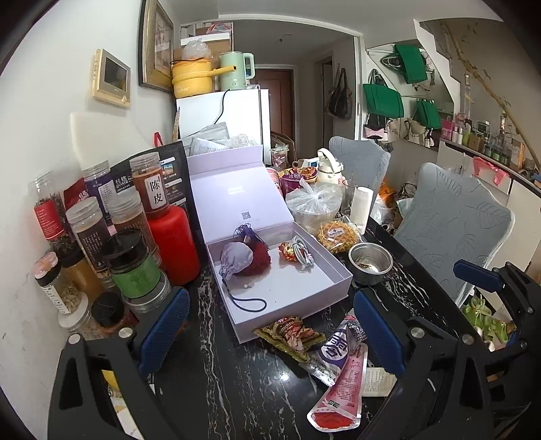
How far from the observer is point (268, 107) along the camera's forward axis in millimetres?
1023

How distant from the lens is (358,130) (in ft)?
5.916

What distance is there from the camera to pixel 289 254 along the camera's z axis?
0.456 m

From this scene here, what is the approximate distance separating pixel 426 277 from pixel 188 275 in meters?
0.556

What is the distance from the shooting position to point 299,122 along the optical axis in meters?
3.527

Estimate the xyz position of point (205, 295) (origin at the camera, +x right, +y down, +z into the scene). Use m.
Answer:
(-0.130, 0.135, 0.391)

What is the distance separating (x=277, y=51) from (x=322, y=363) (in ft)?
11.788

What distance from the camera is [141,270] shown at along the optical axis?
0.766 feet

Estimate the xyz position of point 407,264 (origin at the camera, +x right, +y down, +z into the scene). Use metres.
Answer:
(0.348, 0.090, 0.432)

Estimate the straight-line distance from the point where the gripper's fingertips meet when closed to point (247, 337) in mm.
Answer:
223

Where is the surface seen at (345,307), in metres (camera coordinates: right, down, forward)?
(0.144, 0.147, 0.354)

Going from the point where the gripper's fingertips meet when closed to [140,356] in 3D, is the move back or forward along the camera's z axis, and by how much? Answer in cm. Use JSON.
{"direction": "back", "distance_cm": 7.4}

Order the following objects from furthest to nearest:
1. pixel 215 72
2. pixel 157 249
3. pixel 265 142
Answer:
pixel 265 142, pixel 215 72, pixel 157 249

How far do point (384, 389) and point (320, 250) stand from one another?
0.307 meters

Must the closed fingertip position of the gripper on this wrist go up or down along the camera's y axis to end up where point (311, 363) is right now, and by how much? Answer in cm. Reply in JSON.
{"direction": "down", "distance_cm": 16.2}

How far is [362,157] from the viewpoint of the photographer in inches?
32.83

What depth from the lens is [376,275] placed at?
0.351 m

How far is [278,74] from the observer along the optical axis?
10.288 feet

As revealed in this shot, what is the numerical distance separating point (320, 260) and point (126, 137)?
0.673 meters

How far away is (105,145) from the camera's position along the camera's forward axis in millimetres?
387

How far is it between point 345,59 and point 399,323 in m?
2.577

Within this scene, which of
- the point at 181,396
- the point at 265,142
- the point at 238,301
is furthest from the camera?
the point at 265,142

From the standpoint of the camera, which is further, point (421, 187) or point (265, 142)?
point (265, 142)

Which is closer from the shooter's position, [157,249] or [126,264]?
[126,264]

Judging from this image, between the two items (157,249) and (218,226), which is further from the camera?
(218,226)

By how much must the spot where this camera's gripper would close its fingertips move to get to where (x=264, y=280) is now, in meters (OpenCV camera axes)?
(-0.009, 0.071, 0.291)

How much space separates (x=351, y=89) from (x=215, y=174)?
203.2cm
